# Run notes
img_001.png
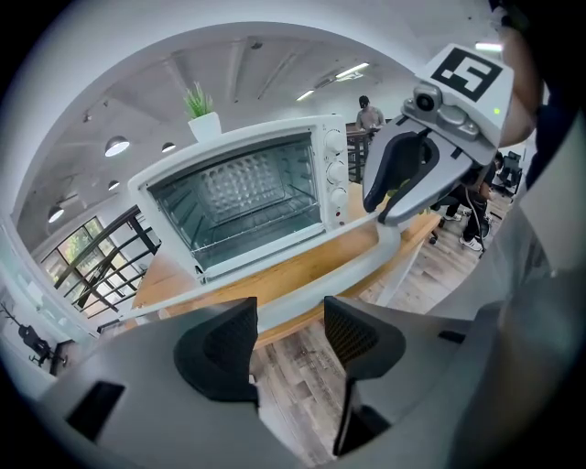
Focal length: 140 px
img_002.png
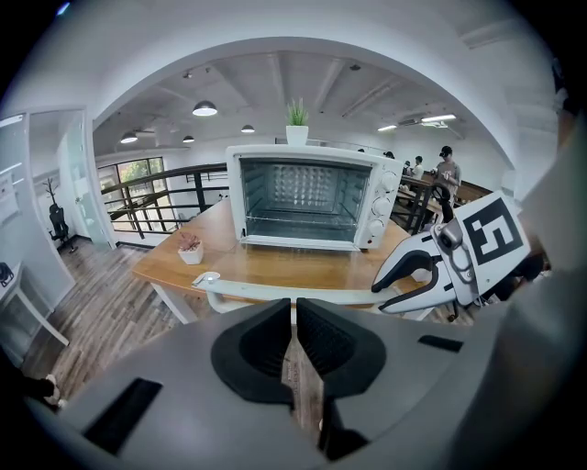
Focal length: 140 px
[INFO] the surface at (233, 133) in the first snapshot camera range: 7in
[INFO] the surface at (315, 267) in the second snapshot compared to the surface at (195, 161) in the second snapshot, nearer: The surface at (315, 267) in the second snapshot
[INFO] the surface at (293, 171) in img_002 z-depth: 20in
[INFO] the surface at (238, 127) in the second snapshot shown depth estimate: 176in
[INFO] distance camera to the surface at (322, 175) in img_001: 11in
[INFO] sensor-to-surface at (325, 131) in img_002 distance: 180in
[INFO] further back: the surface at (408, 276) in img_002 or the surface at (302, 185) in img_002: The surface at (302, 185) in img_002
